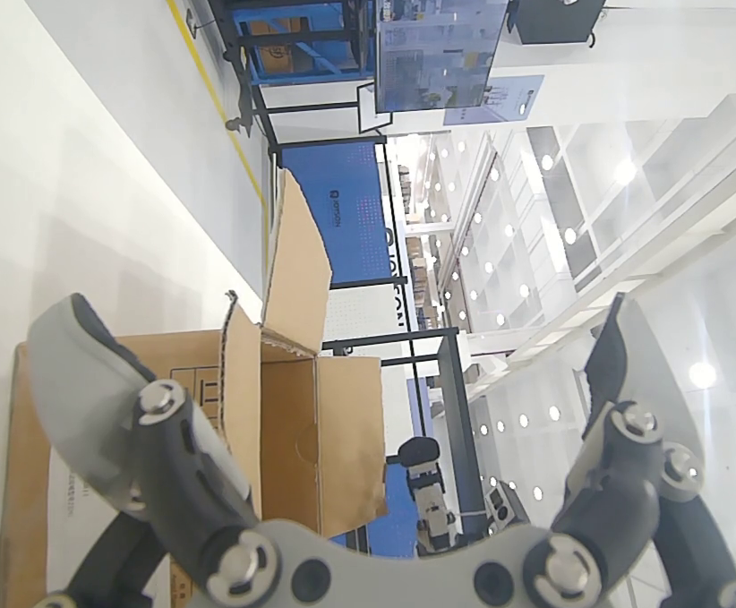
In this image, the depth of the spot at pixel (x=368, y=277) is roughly 355.4 cm.
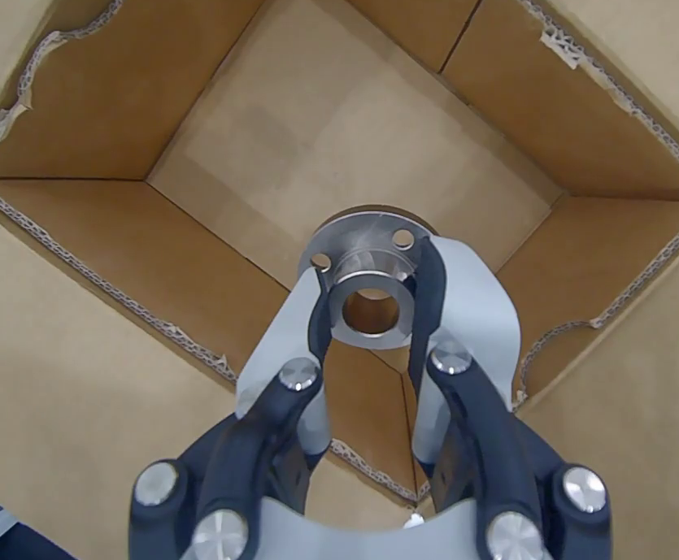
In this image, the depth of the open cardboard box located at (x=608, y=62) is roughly 14.8 cm.
